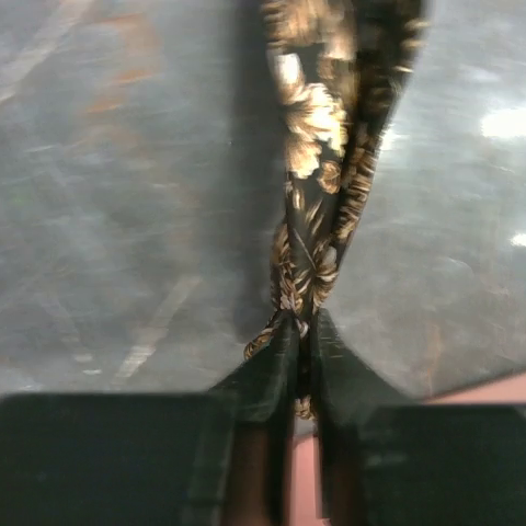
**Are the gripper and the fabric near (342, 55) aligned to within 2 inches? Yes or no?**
no

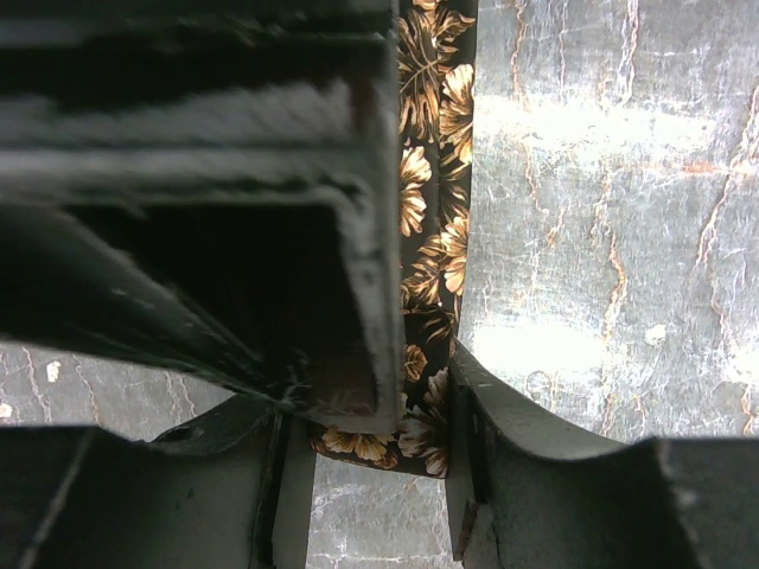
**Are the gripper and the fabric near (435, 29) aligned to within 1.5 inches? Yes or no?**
no

